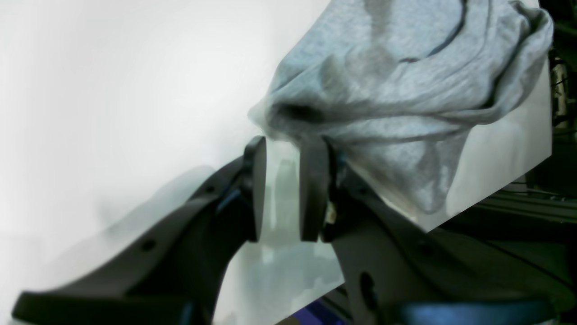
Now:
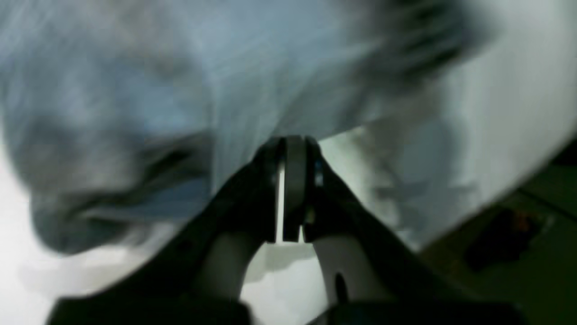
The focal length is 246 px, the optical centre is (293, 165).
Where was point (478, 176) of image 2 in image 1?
[480, 175]
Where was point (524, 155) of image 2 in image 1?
[500, 171]
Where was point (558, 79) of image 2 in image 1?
[513, 127]
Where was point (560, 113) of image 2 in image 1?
[515, 150]
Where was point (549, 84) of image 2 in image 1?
[509, 128]
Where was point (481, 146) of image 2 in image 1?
[482, 153]
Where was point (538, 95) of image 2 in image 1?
[505, 132]
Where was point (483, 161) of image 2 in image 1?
[483, 165]
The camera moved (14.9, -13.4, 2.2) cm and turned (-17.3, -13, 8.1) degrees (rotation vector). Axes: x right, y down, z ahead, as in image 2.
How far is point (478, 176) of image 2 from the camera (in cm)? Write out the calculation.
Same point in image 1: (480, 175)
Lens distortion: small
Corrected for the turn = (480, 175) rotated by (17.3, 13, -8.1) degrees = (598, 51)
Shift in y = 51 − 176 = -125 px
Pixels from centre = 51 − 165 = -114 px
Depth = (focal length × move down − pixels from centre × move ahead) ÷ shift = (246 × (-13.4) − (-114) × 2.2) ÷ (-125) = (-3296.4 − (-250.8)) ÷ (-125) = -3045.6 ÷ (-125) = 24.4 cm
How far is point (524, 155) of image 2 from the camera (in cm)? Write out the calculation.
Same point in image 1: (500, 171)
Lens distortion: small
Corrected for the turn = (500, 171) rotated by (17.3, 13, -8.1) degrees = (634, 39)
Shift in y = 39 − 155 = -116 px
Pixels from centre = 39 − 165 = -126 px
Depth = (focal length × move down − pixels from centre × move ahead) ÷ shift = (246 × (-13.4) − (-126) × 2.2) ÷ (-116) = (-3296.4 − (-277.2)) ÷ (-116) = -3019.2 ÷ (-116) = 26.0 cm
